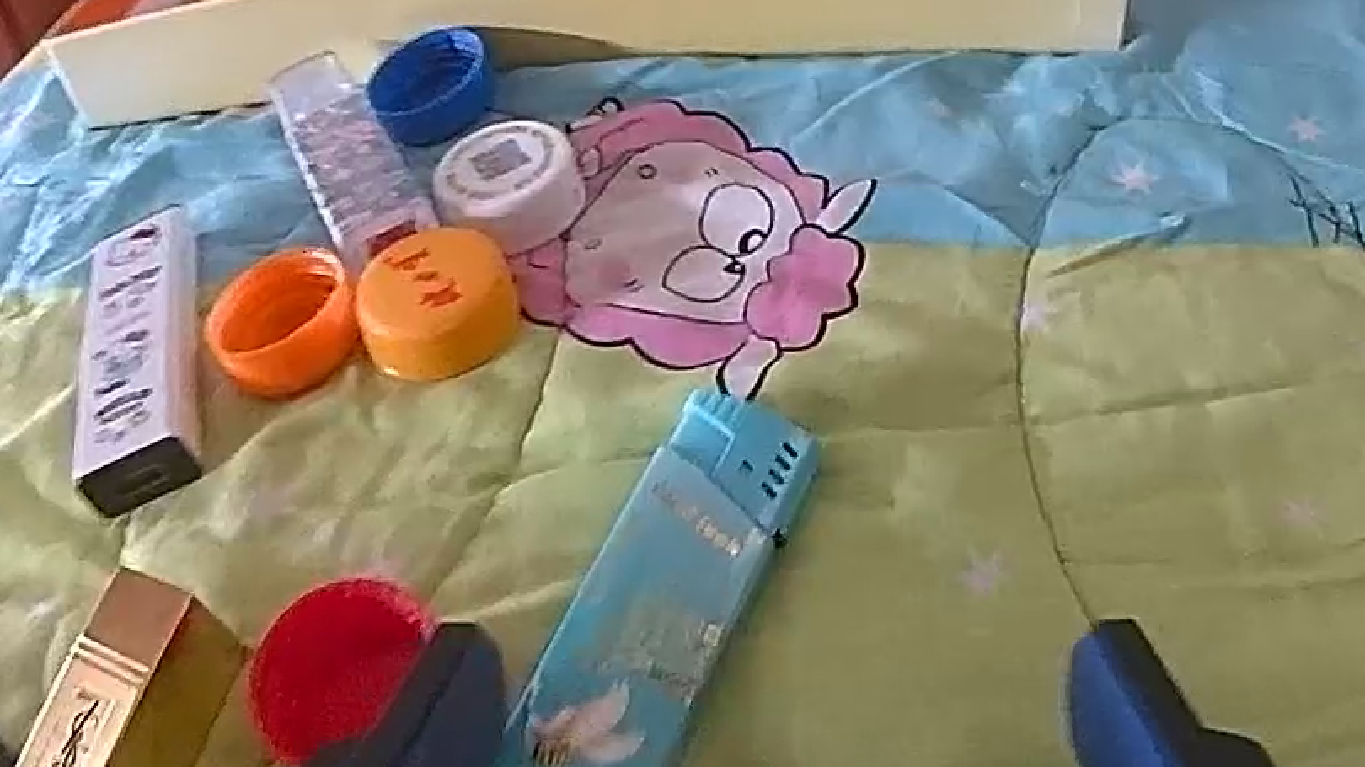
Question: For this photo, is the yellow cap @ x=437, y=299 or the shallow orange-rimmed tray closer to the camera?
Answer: the yellow cap

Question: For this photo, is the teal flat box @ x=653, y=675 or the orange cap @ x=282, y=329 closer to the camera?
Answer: the teal flat box

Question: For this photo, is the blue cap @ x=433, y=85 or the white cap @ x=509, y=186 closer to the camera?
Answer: the white cap

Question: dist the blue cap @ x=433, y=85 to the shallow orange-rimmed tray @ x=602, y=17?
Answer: 1.8 inches

